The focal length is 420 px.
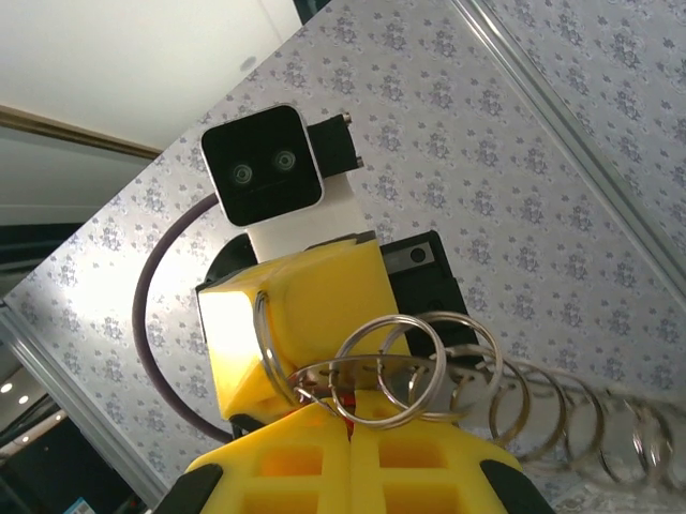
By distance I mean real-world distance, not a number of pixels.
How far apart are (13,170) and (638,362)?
2.803 meters

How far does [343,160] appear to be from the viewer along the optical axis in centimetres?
17.6

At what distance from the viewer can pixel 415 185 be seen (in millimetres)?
750

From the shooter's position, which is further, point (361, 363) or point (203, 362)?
point (203, 362)

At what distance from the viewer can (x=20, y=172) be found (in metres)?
2.266

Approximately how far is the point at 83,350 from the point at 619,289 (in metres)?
1.018

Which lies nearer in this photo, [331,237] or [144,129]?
[331,237]

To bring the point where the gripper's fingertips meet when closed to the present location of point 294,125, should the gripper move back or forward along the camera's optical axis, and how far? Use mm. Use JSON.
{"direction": "forward", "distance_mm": 72}

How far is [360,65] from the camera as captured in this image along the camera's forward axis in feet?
2.411

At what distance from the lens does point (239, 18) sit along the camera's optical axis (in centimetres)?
246.5

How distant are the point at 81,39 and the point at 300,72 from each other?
170.4cm

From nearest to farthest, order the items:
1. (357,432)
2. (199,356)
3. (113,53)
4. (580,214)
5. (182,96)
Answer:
1. (357,432)
2. (580,214)
3. (199,356)
4. (113,53)
5. (182,96)

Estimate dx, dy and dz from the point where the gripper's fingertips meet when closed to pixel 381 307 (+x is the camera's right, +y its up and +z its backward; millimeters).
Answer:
(8, 23, -9)

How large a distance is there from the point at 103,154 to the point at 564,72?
8.952 ft

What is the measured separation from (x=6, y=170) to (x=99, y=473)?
2020mm

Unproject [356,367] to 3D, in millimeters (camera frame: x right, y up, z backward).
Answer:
(3, -23, -89)

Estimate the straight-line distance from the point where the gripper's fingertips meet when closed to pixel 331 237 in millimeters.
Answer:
98

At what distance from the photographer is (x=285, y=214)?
6.93 inches

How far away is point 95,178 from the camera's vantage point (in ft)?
9.165

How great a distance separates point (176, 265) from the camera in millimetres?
790

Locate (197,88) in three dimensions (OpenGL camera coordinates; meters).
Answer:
(-0.981, 1.133, -2.783)

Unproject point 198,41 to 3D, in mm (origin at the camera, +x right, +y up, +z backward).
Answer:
(-840, 1250, -2395)

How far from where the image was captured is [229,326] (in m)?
0.096

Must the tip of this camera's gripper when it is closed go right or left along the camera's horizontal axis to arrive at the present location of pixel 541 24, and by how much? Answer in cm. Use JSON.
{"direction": "right", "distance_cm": 28.4}

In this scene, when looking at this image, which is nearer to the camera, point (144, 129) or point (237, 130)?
point (237, 130)

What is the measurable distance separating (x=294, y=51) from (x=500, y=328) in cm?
62.1

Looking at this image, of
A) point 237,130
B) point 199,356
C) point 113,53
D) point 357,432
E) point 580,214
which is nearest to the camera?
point 357,432
